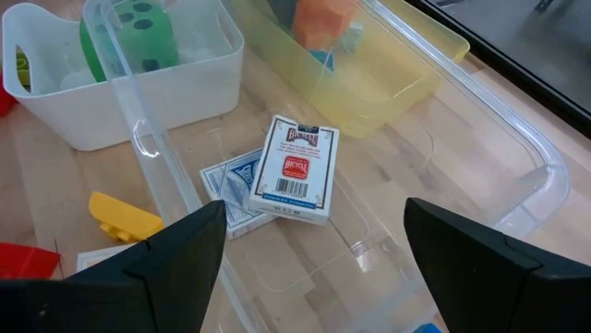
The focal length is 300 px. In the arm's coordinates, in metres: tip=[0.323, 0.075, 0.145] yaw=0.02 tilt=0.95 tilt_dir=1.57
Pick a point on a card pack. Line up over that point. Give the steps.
Card pack: pixel (297, 168)
Where the gripper would land: (299, 300)
Offset right in the picture ≈ -0.004 m
Offset up in the picture ≈ 0.098 m
Picture right, in the arm's axes = (cos(yaw), sin(yaw)) = (cos(0.02), sin(0.02)) = (1.000, 0.020)
Picture up, in the arm's axes = (-sin(yaw), cos(yaw)) = (-0.020, 1.000)
Move = offset right × picture right + offset up × picture up = -0.004 × (1.000, 0.020) + 0.098 × (-0.020, 1.000) = (-0.006, 0.098) m
Target = tip + move = (0.323, 0.075) + (-0.006, 0.098) = (0.317, 0.173) m
Length of the move = √((-0.006)² + 0.098²) = 0.098 m
Lined up to begin with (within 0.02 m)? 0.098 ≥ 0.02, so no
